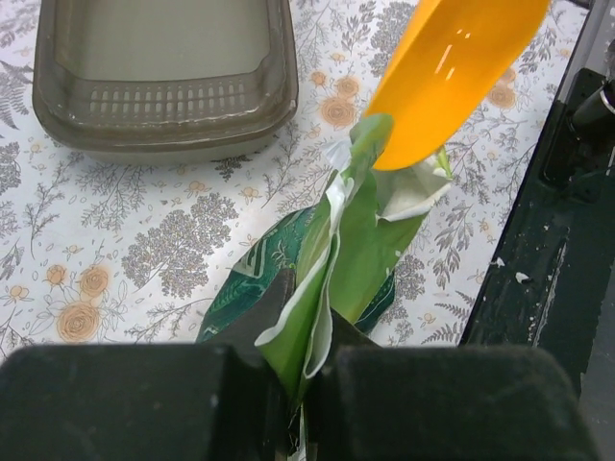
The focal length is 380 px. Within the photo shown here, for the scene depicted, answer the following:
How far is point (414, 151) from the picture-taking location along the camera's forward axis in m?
0.22

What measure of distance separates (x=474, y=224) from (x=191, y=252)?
312mm

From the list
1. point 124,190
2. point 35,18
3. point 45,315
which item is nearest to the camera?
point 45,315

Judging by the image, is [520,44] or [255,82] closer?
[520,44]

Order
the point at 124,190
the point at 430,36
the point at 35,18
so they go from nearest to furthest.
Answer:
the point at 430,36, the point at 124,190, the point at 35,18

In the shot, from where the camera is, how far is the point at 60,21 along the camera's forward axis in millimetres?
379

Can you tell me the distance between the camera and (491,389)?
0.03 metres

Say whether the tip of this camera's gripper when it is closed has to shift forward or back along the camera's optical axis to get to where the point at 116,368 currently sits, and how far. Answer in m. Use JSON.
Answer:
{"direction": "back", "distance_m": 0.117}

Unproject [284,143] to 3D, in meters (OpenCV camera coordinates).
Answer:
(-0.018, -0.106, 0.444)

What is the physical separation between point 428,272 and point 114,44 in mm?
472

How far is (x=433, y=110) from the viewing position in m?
0.21

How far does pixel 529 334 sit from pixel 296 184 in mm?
292

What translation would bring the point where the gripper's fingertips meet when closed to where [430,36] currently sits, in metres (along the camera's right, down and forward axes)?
(0.067, -0.117, 0.039)

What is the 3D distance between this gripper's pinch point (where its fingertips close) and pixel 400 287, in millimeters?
268

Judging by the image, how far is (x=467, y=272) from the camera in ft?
1.32

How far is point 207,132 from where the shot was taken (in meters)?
0.36

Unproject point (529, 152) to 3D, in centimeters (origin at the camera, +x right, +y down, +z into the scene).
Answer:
(28.5, -10.1, 46.2)

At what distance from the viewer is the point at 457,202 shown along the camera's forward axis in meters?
0.43

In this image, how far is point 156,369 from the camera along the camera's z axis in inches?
1.29

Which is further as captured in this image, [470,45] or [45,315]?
[45,315]

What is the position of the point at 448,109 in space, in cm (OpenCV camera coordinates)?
(8.3, -7.0, 21.1)

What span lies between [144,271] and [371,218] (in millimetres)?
281

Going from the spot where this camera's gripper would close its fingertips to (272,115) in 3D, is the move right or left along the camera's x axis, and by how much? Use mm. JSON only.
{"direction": "left", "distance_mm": 26}

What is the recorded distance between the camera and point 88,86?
1.177 ft

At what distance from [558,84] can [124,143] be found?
550 mm

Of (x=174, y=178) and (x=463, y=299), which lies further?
(x=174, y=178)

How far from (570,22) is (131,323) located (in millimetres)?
710
